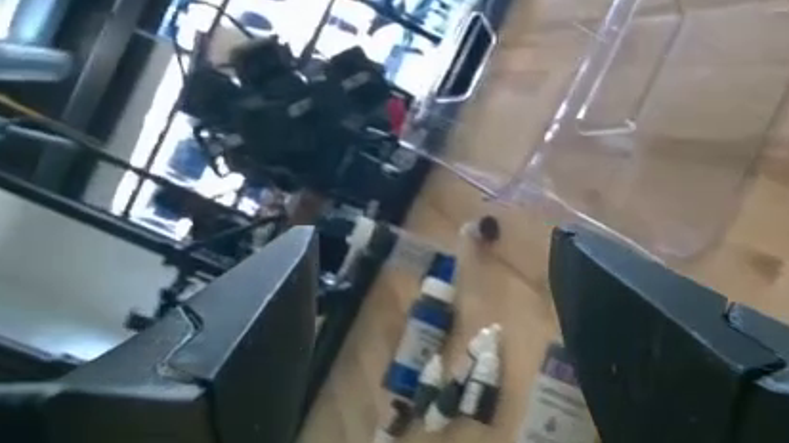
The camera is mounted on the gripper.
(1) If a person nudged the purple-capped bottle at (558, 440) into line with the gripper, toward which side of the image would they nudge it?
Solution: left
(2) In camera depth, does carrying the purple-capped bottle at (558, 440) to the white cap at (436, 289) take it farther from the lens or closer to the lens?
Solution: farther
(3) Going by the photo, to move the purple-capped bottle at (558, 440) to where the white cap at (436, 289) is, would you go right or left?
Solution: left
